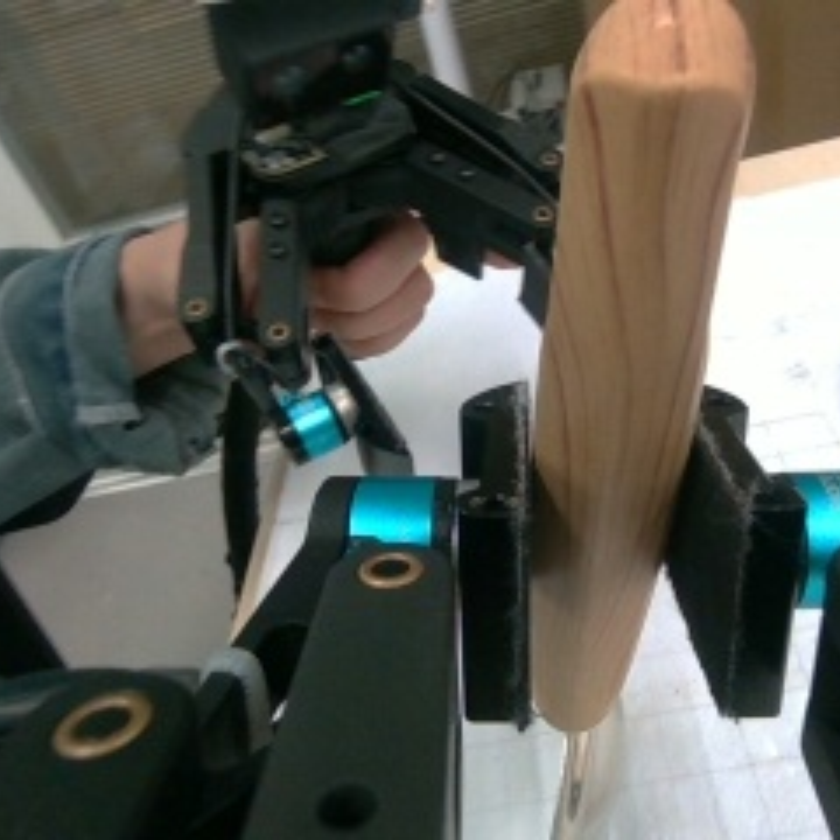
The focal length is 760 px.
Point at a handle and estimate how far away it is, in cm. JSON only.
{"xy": [663, 68], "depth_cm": 6.6}
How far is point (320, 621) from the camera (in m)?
0.062
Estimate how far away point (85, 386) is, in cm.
31.7
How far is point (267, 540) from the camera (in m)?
0.331
